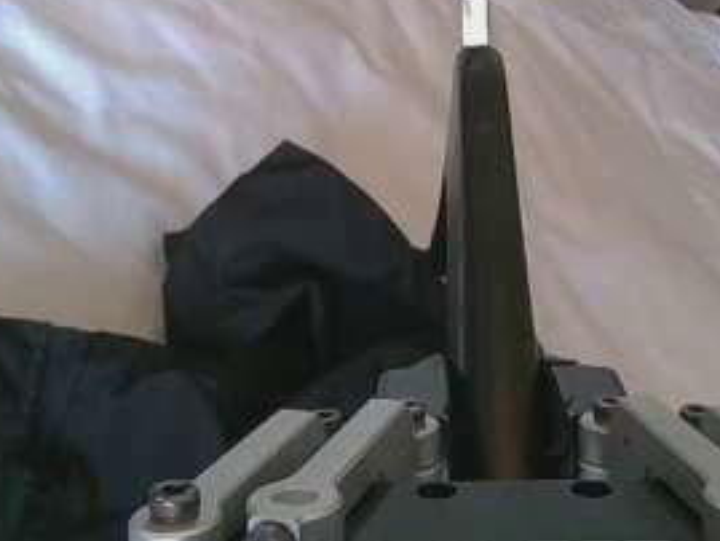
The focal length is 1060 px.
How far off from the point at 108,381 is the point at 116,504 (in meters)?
0.052

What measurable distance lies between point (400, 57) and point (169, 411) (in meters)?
0.535

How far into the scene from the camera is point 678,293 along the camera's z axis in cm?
96.5

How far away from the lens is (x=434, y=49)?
993 millimetres

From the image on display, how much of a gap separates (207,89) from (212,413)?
1.033 feet

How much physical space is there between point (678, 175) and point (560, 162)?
0.271 m

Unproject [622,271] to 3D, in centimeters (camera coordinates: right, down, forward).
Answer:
(23.5, 0.1, 93.3)

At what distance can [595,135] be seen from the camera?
1.105 meters

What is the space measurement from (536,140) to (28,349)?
2.104ft

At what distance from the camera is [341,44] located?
0.870 metres

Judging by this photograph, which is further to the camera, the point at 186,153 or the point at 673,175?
the point at 673,175

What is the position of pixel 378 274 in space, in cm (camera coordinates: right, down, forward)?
(1.0, 0.1, 55.5)

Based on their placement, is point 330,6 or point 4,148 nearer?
point 4,148

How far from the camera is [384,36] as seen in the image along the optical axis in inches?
37.15

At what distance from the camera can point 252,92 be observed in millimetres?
758

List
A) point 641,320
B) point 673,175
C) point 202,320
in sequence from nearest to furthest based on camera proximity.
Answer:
point 202,320 < point 641,320 < point 673,175

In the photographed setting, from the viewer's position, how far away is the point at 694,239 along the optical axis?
1091 millimetres

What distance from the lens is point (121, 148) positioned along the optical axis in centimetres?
63.7

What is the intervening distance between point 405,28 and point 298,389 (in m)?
0.553

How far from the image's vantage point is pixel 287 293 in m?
0.534

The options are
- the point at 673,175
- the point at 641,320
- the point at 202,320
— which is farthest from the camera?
the point at 673,175

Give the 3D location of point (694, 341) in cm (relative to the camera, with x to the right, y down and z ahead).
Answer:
(29.7, 6.3, 92.9)

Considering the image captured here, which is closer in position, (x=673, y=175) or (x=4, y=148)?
(x=4, y=148)
